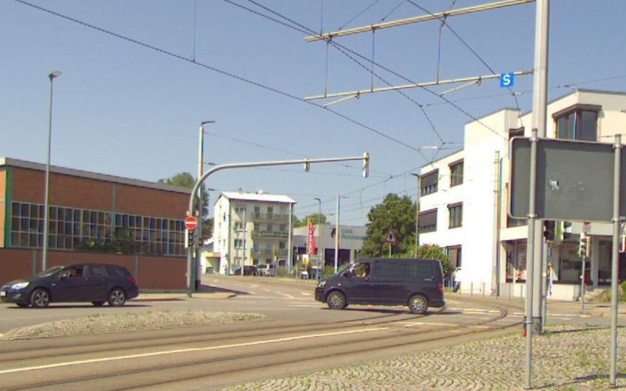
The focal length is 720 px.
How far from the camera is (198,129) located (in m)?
43.8

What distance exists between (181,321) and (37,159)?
19.4 m

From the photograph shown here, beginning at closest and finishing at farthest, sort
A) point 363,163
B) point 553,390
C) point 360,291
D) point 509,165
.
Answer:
point 553,390
point 509,165
point 360,291
point 363,163

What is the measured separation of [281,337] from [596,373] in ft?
24.0

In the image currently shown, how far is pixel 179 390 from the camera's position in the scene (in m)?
7.56

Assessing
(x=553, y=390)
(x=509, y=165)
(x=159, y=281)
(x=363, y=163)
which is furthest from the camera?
(x=159, y=281)

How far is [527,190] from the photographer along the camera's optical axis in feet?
26.1

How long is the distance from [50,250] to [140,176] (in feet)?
26.2

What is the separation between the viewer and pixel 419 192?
70.1 meters

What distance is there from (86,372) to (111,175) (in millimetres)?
28740

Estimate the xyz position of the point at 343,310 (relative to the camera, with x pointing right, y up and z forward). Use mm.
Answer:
(977, -3619, 23458)

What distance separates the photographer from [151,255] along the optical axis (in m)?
37.0

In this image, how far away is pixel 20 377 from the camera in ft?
29.2

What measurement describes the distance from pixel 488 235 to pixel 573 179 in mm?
40640

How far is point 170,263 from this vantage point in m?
37.9

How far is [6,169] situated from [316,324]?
20.5 metres

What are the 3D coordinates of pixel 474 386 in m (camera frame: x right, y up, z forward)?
(1.73, -1.98, 7.61)

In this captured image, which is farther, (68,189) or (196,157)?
(196,157)

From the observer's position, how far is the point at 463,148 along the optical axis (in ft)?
173

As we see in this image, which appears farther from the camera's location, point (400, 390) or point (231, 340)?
point (231, 340)

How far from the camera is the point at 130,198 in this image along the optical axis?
3835 cm

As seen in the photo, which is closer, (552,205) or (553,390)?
(553,390)

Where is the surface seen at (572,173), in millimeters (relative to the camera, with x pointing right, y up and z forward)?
(2899, 222, 8125)
